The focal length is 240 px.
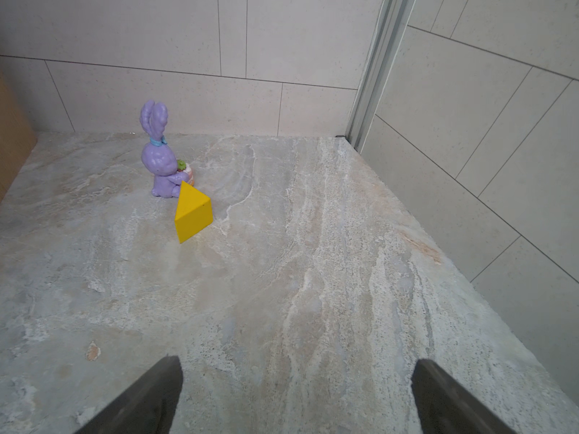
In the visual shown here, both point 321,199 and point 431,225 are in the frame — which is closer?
point 321,199

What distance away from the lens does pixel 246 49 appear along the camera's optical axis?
36.4 centimetres

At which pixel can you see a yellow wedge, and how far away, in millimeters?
(192, 214), 233 millimeters

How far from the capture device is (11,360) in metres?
0.158

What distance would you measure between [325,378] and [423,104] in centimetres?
35.6

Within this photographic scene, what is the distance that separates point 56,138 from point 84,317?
276 millimetres

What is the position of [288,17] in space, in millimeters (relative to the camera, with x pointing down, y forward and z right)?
(-262, 354, 0)

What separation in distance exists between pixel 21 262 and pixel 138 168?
0.473ft

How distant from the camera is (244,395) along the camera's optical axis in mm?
159

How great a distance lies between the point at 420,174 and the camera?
361mm

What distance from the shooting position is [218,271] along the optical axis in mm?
224

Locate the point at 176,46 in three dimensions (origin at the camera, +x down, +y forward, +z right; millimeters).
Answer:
(-215, 343, -152)

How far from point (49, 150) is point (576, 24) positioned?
555 millimetres

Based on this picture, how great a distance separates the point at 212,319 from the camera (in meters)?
0.192

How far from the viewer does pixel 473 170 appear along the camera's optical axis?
28.6 cm

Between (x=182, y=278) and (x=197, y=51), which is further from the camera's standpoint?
(x=197, y=51)

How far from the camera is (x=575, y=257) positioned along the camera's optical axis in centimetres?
20.6

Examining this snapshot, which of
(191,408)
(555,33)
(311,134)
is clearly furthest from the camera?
(311,134)
